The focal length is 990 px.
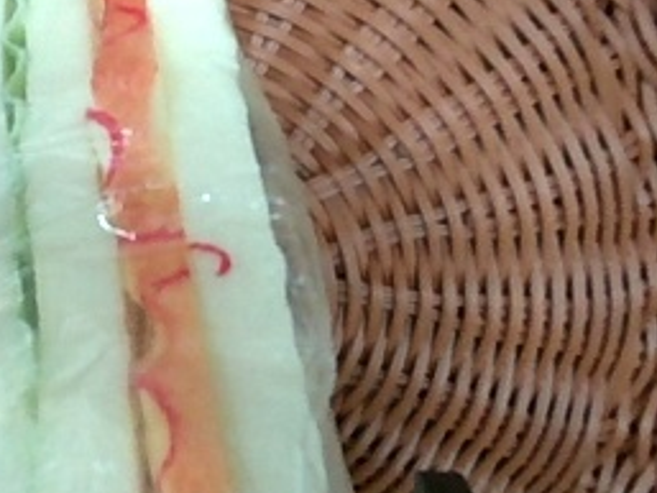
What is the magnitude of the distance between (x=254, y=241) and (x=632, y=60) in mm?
117

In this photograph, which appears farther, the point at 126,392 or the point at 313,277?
the point at 313,277

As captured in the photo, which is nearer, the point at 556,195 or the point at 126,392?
the point at 126,392

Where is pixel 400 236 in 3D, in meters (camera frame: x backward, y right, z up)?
(-0.219, 0.015, 0.002)

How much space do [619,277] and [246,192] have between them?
11.6 centimetres

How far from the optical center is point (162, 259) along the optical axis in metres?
0.13

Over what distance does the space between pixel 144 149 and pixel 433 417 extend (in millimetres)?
116

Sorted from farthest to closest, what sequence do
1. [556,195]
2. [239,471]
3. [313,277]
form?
1. [556,195]
2. [313,277]
3. [239,471]

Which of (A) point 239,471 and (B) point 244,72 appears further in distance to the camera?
(B) point 244,72

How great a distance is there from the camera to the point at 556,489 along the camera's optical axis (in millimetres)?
237

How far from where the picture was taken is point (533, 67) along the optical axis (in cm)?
21.1

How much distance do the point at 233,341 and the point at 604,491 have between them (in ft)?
0.45

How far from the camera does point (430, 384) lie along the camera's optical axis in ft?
0.75

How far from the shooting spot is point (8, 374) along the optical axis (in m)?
0.13

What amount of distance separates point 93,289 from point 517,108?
0.375ft

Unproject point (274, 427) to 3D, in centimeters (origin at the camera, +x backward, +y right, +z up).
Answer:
(-12.5, -0.7, -2.2)

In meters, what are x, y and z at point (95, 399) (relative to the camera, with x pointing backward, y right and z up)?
(-0.124, -0.029, -0.019)

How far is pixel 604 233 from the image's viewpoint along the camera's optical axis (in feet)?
0.73

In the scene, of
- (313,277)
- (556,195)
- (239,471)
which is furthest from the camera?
(556,195)

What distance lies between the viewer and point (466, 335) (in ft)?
0.74

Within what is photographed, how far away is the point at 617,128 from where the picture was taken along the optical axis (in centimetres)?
22.0

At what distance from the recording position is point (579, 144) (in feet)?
0.71

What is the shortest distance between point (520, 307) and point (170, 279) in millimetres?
110
